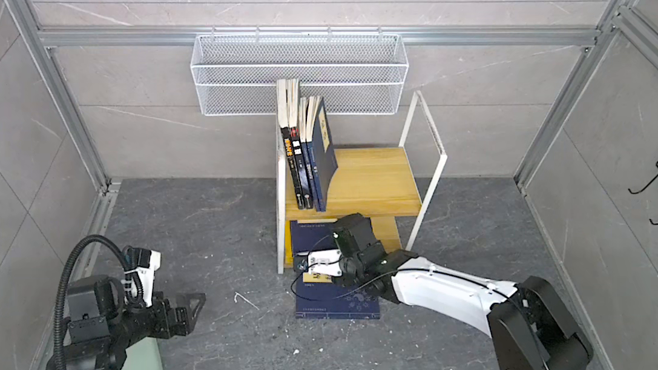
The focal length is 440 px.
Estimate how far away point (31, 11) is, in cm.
89.8
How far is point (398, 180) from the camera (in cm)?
94.7
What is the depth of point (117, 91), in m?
1.059
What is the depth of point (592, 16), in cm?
92.9
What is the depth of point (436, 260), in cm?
107.0
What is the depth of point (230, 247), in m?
1.091
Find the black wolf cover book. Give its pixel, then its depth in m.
(299, 153), 0.777 m
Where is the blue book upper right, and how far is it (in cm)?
(308, 105), 81.6 cm
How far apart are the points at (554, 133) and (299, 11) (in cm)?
71.3
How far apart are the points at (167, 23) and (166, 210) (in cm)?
46.3
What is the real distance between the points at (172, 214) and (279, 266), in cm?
34.3
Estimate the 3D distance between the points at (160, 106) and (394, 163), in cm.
58.5
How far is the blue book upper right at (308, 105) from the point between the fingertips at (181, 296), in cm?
42.0
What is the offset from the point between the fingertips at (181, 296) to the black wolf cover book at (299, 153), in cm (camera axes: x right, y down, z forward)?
21.3, -25.6, -2.5
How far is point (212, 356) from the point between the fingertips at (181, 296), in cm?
18.1
